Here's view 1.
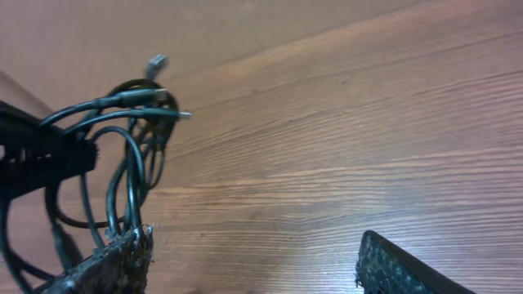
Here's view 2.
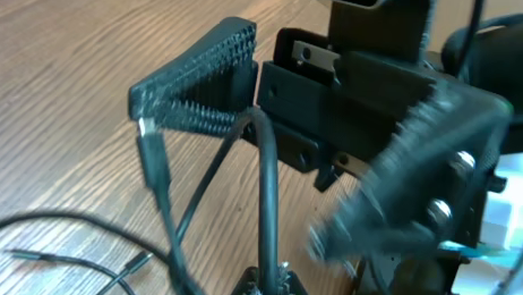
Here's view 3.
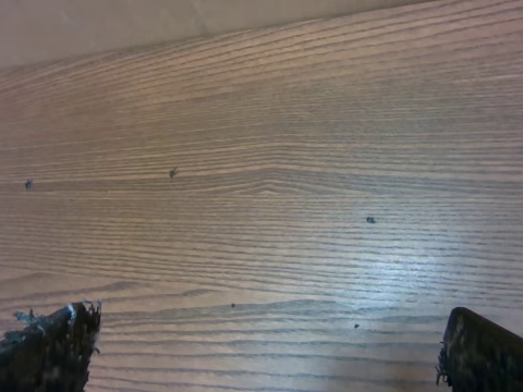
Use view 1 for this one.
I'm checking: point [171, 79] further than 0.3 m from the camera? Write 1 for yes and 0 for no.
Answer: 1
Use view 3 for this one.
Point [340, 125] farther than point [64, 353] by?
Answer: Depth difference is 0.205 m.
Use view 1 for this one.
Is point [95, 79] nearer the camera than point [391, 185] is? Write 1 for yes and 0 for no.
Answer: 0
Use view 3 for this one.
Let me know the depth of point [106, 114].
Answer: 0.388 m.
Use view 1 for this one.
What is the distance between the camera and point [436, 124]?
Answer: It's about 0.364 m away.
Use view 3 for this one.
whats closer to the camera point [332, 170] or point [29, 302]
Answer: point [332, 170]
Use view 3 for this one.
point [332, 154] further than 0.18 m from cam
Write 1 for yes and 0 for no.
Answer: 1
